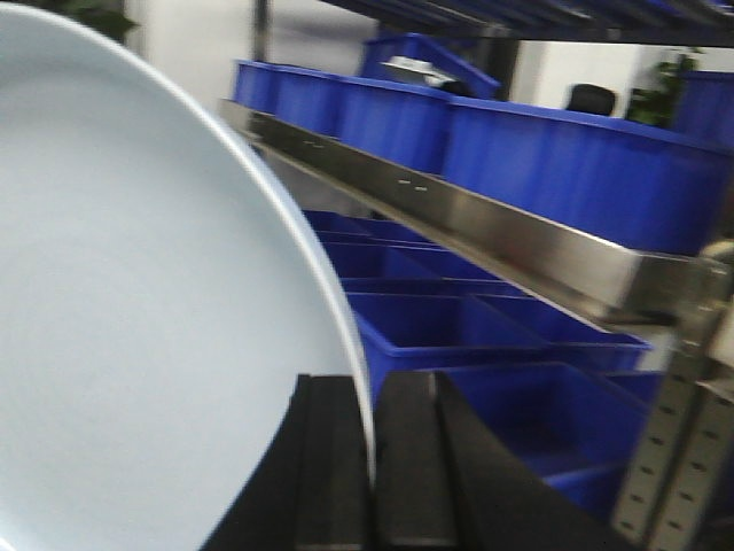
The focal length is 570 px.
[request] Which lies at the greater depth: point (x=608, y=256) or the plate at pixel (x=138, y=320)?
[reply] Point (x=608, y=256).
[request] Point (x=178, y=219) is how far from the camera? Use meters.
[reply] Roughly 0.138 m.
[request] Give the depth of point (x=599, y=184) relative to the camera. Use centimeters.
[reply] Roughly 77.4 cm.
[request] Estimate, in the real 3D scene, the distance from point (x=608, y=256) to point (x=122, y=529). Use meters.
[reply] Roughly 0.692 m.
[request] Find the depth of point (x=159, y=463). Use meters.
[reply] Roughly 0.146 m.
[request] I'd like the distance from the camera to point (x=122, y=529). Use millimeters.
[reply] Roughly 148 mm.
